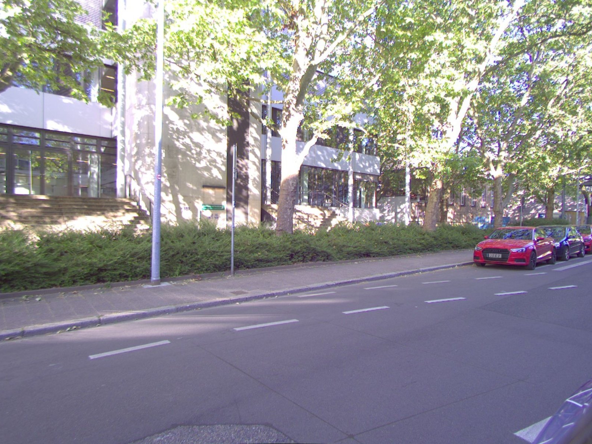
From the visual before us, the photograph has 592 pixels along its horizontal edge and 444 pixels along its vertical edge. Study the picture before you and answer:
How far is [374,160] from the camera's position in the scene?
113 ft

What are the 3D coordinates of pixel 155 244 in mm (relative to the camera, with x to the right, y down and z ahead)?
(-3481, 544, 9013)

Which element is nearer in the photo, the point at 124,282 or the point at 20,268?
the point at 20,268

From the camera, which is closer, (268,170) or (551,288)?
(551,288)

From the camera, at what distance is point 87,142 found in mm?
18684

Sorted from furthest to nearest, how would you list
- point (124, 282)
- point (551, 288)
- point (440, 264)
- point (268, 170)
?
point (268, 170), point (440, 264), point (551, 288), point (124, 282)

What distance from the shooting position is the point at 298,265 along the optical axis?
10.8 m

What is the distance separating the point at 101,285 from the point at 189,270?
199 cm

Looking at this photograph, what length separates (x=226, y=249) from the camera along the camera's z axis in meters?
9.65

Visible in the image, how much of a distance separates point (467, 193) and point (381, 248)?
44.9 m

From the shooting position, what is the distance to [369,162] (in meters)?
33.9

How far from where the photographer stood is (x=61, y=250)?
7.60 metres

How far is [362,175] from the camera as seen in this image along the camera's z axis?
33479 mm

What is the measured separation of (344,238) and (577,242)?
10.7 m

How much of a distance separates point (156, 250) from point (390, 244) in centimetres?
933

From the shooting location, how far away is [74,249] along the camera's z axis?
25.1 feet

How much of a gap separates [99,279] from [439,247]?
44.6 ft

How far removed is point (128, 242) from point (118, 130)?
940 cm

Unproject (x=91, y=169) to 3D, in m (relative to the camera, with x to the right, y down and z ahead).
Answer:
(-11.05, -2.76, 19.48)

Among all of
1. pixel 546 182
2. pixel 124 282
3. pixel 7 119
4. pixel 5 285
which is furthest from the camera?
pixel 546 182

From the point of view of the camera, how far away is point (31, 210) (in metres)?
12.6

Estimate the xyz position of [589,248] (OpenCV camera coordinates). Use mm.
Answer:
(14663, 1268, 18894)

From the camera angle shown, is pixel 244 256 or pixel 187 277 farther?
pixel 244 256
